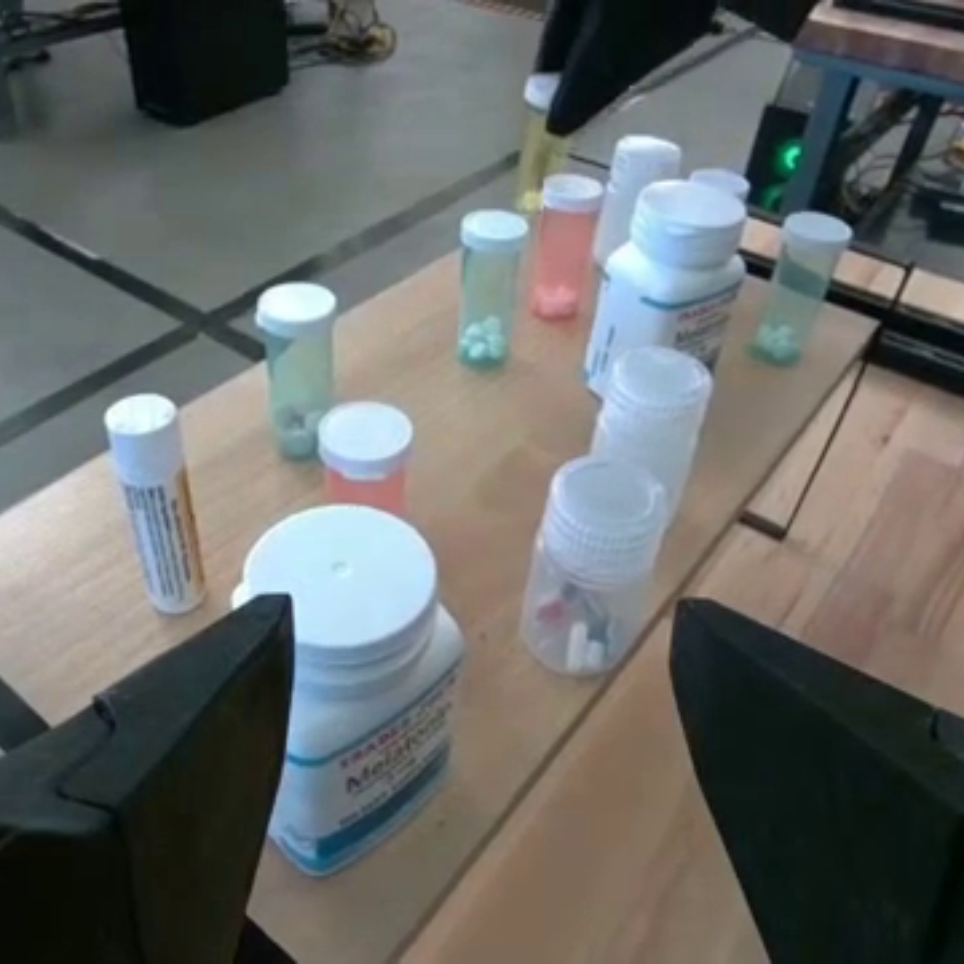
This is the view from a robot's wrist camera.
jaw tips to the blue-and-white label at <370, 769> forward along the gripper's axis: 6.0 cm
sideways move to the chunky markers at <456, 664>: no chunky markers visible
